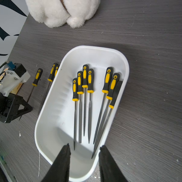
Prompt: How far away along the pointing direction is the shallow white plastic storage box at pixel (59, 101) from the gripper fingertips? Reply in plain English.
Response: Something like 17.3 centimetres.

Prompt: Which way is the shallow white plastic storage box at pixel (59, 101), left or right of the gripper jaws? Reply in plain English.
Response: The shallow white plastic storage box at pixel (59, 101)? left.

